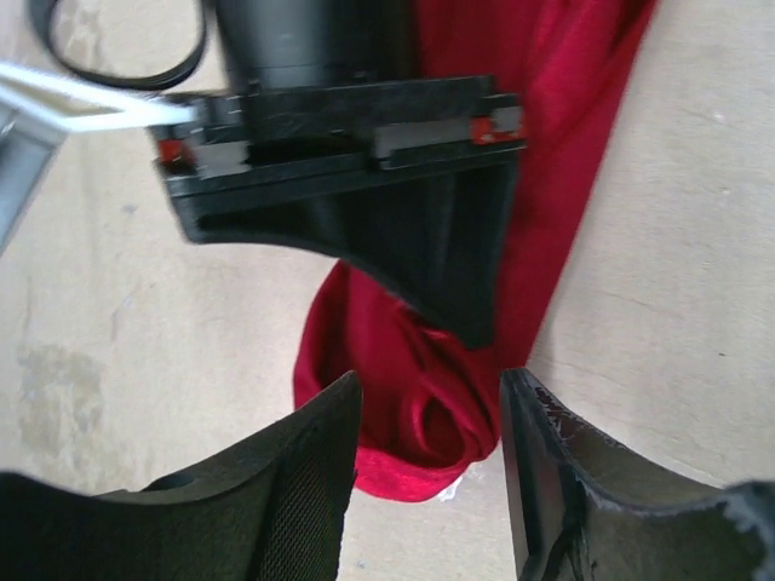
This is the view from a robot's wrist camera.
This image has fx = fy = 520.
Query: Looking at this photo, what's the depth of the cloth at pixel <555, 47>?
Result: 18.9 centimeters
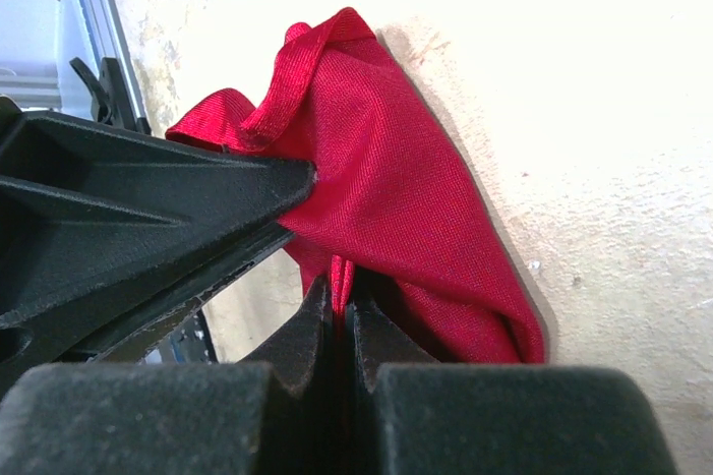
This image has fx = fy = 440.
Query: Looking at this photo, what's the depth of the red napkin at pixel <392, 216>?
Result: 10.7 centimeters
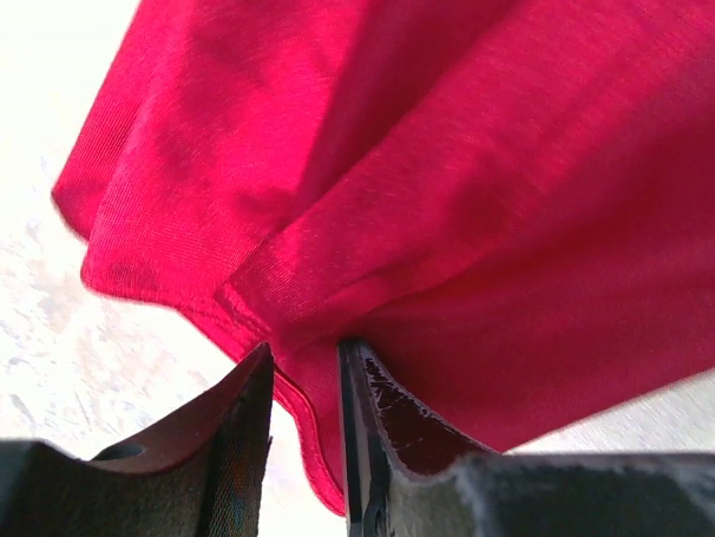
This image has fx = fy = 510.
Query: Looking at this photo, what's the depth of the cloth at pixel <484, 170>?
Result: 11.5 centimeters
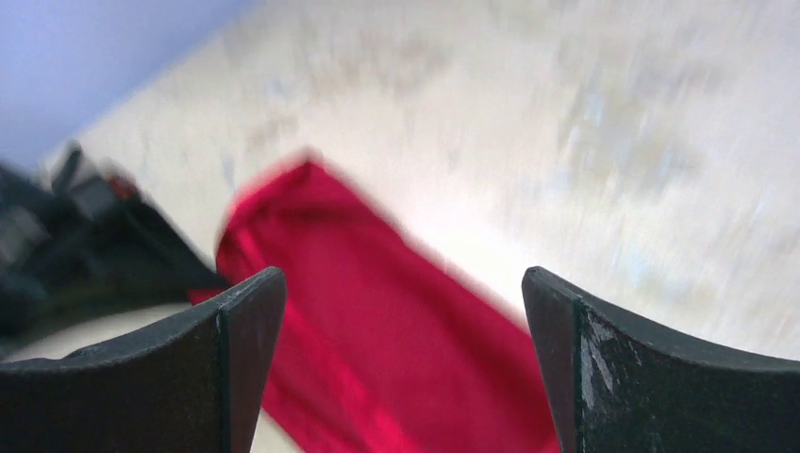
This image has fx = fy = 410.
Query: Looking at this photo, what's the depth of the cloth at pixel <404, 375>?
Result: 22.0 centimeters
